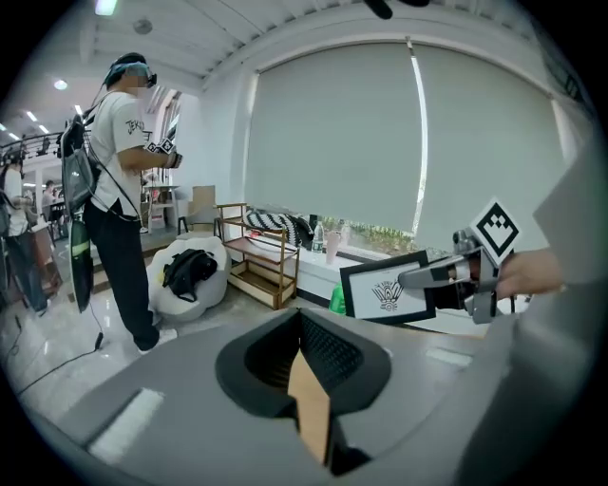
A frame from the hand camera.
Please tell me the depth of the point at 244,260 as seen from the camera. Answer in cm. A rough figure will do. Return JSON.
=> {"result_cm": 154}
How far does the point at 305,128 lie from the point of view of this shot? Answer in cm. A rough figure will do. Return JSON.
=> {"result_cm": 112}
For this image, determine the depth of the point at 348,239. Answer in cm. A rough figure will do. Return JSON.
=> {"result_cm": 141}
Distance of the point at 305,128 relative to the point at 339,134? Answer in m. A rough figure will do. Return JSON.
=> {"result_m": 0.34}
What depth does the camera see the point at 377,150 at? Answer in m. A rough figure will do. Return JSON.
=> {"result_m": 0.91}
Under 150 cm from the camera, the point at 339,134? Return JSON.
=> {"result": true}
